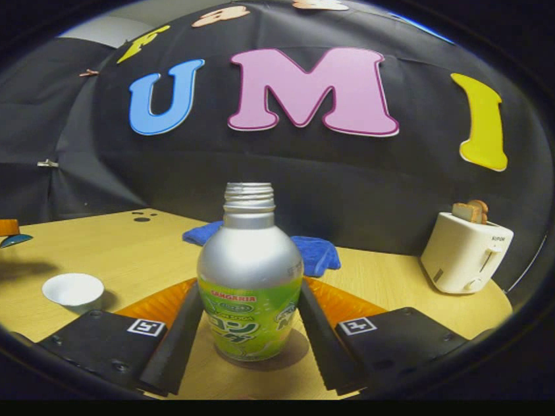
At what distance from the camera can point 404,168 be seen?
36.3cm

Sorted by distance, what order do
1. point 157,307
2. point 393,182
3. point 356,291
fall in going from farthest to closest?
point 393,182
point 356,291
point 157,307

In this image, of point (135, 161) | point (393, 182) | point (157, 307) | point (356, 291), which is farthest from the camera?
point (135, 161)

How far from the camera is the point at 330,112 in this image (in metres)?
0.375

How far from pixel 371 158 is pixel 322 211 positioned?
18.5cm

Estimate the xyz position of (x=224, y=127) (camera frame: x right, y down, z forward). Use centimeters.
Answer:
(-12.6, -23.4, 45.4)

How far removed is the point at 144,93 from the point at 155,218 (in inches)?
20.22

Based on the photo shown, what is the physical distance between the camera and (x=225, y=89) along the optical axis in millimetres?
412

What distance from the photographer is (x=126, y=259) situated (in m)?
0.276

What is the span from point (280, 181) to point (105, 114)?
0.704 meters

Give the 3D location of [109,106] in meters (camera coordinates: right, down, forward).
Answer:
(-0.590, -0.449, 0.411)

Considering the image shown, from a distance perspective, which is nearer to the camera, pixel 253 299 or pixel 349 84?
pixel 253 299

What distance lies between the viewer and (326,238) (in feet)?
1.613

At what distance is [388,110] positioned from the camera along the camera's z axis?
1.070 feet

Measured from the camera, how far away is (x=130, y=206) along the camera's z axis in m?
0.654

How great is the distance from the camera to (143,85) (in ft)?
1.403

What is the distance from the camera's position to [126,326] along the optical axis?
0.170 feet

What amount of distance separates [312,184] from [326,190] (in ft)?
0.115

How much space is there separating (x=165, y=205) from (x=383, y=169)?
676 millimetres

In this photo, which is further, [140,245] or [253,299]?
[140,245]

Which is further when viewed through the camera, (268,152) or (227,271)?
(268,152)

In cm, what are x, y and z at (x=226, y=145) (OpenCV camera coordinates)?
(-12.3, -18.2, 47.1)

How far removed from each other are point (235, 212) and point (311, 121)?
374 mm
